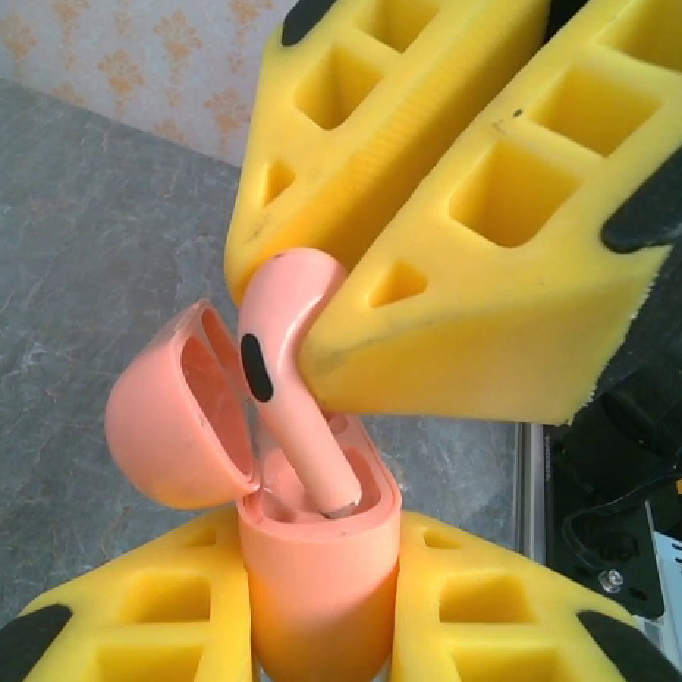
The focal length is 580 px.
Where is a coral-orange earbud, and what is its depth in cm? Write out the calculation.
Location: (285, 360)
Endpoints: (286, 253), (305, 489)
Size in pixels = √((305 - 286)² + (489 - 253)²) = 237 px
Real size ≈ 2.8 cm
Distance = focal length × real size / size in pixels = 580 × 2.8 / 237 = 6.9 cm
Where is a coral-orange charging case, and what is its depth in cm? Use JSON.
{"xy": [314, 566], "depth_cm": 6.5}
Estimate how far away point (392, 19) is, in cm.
7.9
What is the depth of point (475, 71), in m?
0.08
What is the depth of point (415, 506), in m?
0.36
